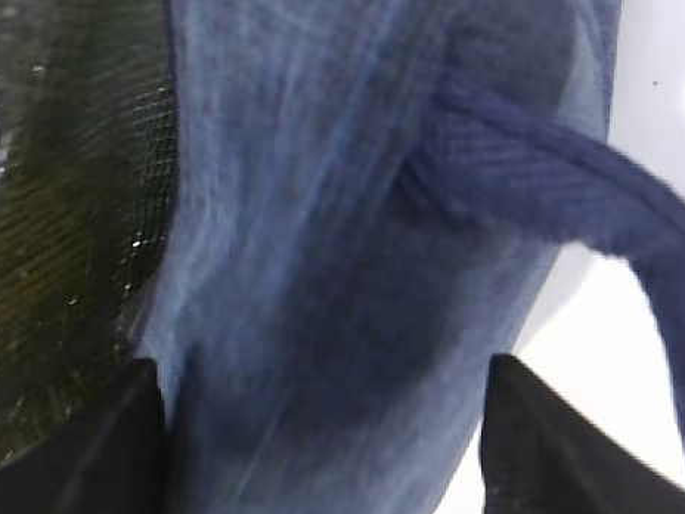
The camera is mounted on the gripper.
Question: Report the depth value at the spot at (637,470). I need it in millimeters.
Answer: 84 mm

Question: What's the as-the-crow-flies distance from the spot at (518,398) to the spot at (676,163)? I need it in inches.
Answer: 7.2 in

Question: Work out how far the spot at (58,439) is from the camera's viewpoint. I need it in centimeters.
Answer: 8.9 cm

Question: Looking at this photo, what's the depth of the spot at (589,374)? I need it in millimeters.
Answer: 256 mm

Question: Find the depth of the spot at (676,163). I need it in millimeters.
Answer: 253 mm

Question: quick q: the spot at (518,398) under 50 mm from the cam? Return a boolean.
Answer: False

